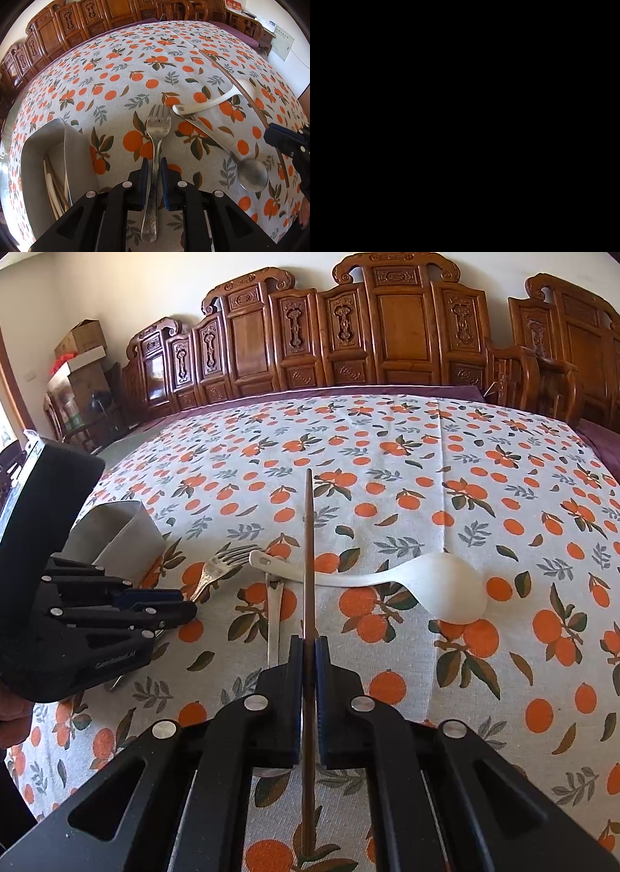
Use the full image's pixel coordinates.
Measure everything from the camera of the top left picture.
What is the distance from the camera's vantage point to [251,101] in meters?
0.087

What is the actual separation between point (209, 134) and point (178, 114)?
0.048 m

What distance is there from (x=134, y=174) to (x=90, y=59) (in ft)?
1.110

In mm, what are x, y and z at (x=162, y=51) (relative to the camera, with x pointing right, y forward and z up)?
(18, 226, 181)

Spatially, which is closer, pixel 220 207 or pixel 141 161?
pixel 220 207

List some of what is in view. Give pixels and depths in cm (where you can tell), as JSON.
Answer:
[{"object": "grey holder", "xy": [39, 155]}, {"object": "metal spoon", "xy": [250, 174], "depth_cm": 10.1}]

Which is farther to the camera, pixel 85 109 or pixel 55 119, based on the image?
pixel 85 109

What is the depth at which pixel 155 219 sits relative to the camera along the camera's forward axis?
0.328ft

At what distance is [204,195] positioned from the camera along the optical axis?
70 mm

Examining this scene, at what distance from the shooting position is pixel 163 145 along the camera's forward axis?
13.9 centimetres

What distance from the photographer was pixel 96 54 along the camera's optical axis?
0.874 feet

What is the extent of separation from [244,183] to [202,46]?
31.7cm

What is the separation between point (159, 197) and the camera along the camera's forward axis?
114mm

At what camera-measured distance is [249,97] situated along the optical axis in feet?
0.286

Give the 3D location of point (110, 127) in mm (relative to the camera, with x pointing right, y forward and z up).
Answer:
(-61, 155, 6)

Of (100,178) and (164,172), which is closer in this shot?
(164,172)

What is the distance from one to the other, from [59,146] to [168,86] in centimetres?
20.2

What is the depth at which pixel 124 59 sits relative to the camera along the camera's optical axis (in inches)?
8.94
